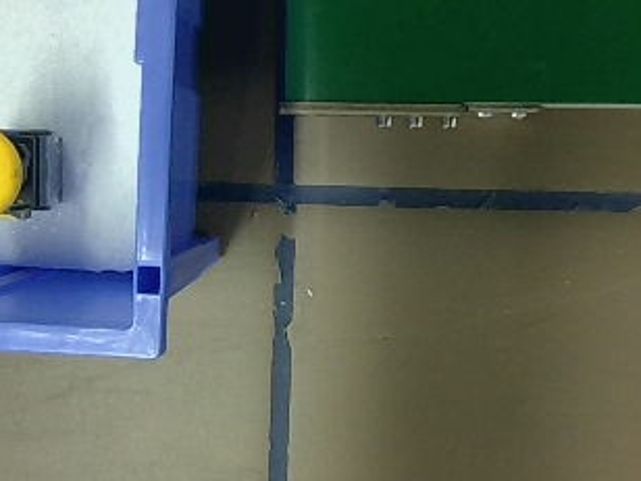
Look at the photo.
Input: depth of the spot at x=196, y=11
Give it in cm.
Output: 46.2 cm, roughly.
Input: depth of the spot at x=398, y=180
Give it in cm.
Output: 49.0 cm, roughly.
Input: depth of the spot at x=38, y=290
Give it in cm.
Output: 42.4 cm, roughly.
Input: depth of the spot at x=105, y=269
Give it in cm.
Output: 46.6 cm, roughly.
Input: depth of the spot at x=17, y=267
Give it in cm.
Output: 47.0 cm, roughly.
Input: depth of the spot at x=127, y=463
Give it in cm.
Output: 50.6 cm, roughly.
